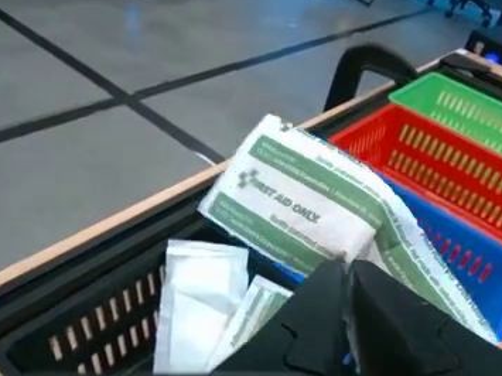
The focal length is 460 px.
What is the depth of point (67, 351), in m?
0.187
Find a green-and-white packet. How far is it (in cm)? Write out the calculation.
Position in the image: (267, 297)
Edges: (208, 364), (274, 284)
Apparent size = sqrt((274 - 208)^2 + (364 - 284)^2) = 104 px
Real size: about 4.5 cm
Distance = focal length * real size / apparent size = 460 * 4.5 / 104 = 19.9 cm
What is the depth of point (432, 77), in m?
0.472
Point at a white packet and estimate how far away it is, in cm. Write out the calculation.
Position in the image: (205, 283)
Edges: (159, 304), (232, 314)
Apparent size = sqrt((232 - 159)^2 + (314 - 304)^2) = 74 px
Real size: about 3.3 cm
Distance = focal length * real size / apparent size = 460 * 3.3 / 74 = 20.5 cm
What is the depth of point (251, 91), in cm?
236.5
